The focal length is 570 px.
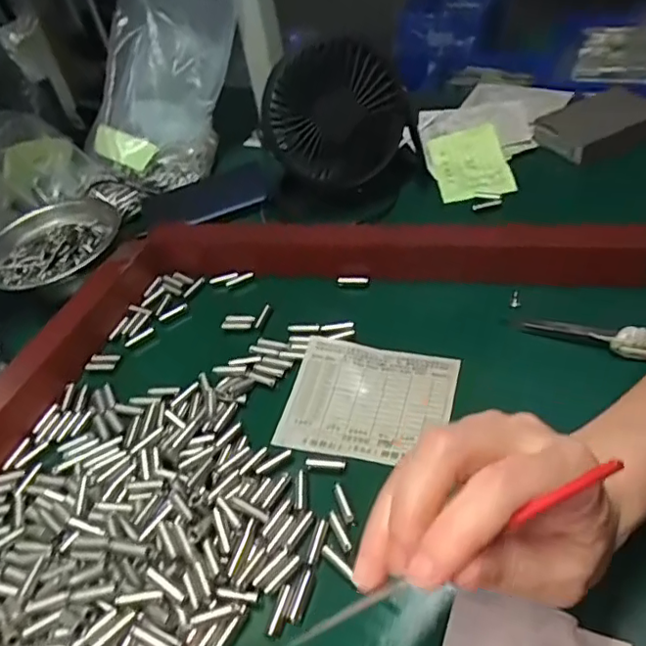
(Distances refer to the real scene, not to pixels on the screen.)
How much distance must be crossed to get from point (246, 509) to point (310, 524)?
0.04 metres

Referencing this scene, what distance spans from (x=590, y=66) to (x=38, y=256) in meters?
1.17

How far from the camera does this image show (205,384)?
1.351ft

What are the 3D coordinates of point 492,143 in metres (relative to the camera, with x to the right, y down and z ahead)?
(0.164, -0.173, 0.551)

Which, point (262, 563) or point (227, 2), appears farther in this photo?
point (227, 2)

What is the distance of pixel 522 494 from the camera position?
174mm

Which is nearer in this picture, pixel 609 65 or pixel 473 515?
pixel 473 515

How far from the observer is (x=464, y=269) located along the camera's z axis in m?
0.44

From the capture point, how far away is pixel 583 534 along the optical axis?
0.666ft

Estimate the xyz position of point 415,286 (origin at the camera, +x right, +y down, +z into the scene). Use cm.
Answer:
(7.4, -2.9, 45.9)

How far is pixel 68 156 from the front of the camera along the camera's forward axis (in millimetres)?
592

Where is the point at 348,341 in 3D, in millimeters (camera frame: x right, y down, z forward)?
(19, 13, 414)

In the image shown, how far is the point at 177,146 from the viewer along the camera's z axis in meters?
0.62

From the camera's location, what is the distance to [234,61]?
1.945ft

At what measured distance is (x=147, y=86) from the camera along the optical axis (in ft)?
2.02

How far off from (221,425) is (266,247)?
0.16 metres

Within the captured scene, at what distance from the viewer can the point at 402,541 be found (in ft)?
0.62

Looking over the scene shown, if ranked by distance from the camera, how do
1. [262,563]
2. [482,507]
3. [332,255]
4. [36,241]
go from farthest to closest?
[36,241] → [332,255] → [262,563] → [482,507]

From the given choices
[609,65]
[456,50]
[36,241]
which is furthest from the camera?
[456,50]

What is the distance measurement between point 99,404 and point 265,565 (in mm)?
184

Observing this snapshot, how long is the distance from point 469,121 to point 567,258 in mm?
281

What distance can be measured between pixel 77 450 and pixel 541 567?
12.30 inches
